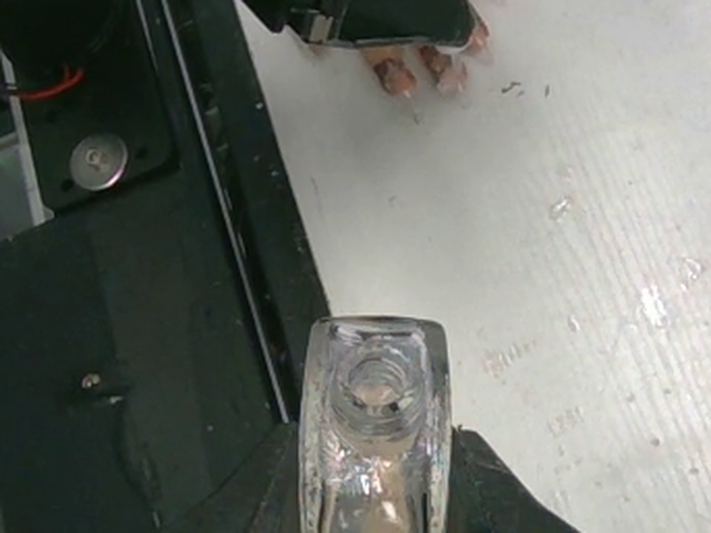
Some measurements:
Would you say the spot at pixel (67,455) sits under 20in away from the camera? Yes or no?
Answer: yes
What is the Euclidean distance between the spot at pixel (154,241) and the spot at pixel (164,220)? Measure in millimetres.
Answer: 11mm
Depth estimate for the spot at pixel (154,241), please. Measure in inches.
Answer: 16.7in
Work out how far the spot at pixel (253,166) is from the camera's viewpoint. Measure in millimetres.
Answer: 429mm
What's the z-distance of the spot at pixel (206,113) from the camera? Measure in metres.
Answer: 0.445m
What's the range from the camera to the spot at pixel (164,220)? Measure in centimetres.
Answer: 42.7cm
